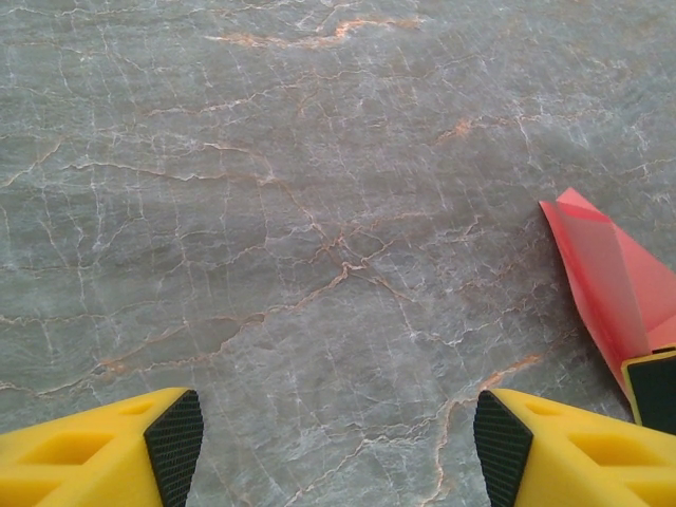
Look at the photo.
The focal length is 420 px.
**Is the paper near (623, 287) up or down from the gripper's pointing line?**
down

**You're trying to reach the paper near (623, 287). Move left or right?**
right

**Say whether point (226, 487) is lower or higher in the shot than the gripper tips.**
lower

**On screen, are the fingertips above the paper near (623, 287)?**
no

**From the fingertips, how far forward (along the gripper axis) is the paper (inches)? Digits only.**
6.4

